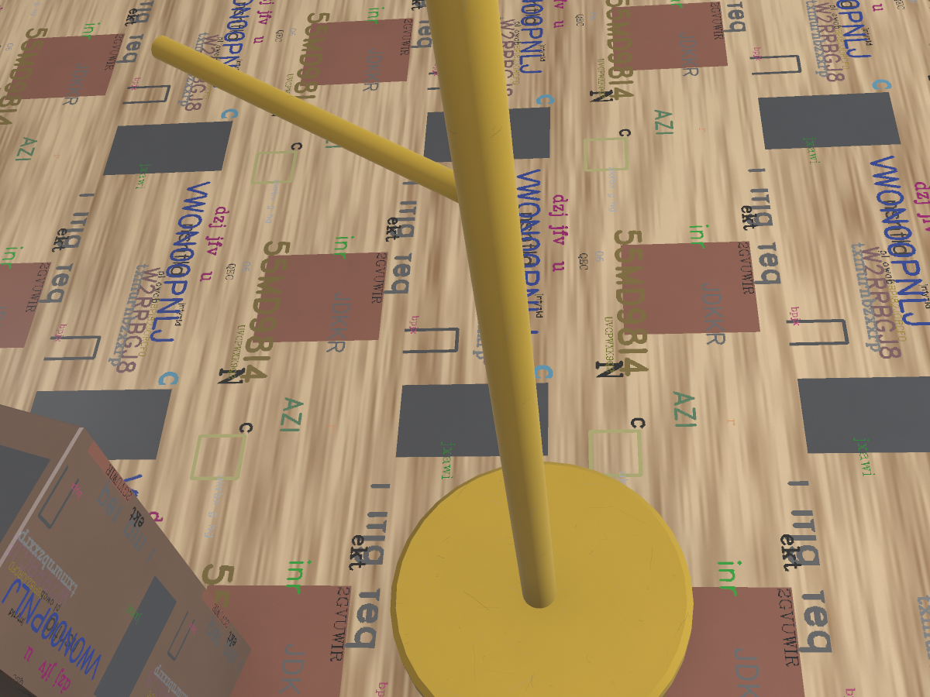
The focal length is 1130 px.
The depth of the point at (x=551, y=602) is 49.7 centimeters.
From the camera, the point at (x=141, y=167) is more distant than the point at (x=184, y=664) by 24.6 centimeters.
The camera's distance to the point at (x=556, y=609) comes out to 49.6 centimeters.
Of the point at (x=601, y=19) and the point at (x=53, y=661), the one sitting further away is the point at (x=601, y=19).
The depth of the point at (x=521, y=196) is 65.3 centimeters.
The real-world distance between the point at (x=556, y=609) and the point at (x=141, y=167) is approximately 38.8 centimeters.
